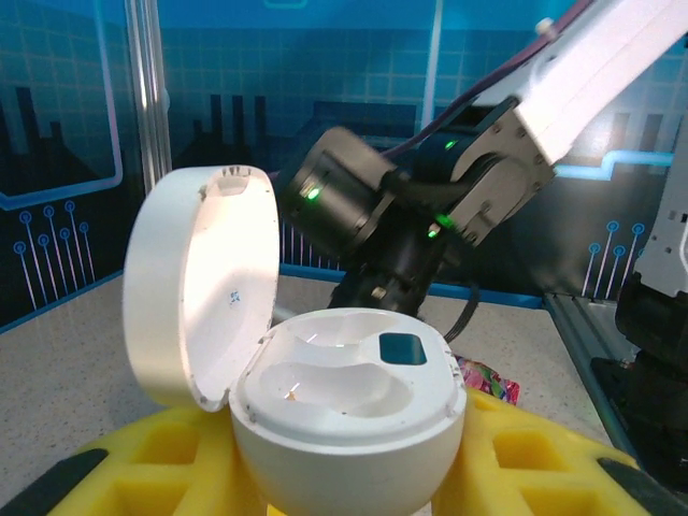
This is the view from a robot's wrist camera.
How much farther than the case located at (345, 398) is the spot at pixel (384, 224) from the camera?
Around 212 mm.
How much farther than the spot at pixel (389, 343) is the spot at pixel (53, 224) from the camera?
Around 545 mm.
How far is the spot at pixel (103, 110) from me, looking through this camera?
Around 687 mm.
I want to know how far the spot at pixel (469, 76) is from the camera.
Around 642 mm.
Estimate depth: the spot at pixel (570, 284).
Around 701 mm.
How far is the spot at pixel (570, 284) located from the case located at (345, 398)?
Around 741 mm.
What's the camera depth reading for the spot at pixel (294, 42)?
Around 687 mm.
